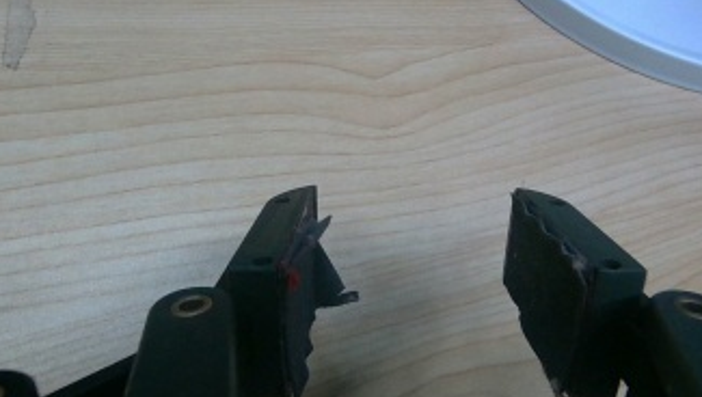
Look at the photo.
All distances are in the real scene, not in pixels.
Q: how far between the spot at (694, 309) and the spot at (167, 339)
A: approximately 7.6 centimeters
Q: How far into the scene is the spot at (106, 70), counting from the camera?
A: approximately 16.7 centimeters
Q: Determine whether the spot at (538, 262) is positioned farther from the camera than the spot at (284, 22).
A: nope
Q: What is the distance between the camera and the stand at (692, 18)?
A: approximately 21.2 centimeters
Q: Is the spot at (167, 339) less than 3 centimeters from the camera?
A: nope
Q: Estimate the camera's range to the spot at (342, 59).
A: approximately 18.4 centimeters
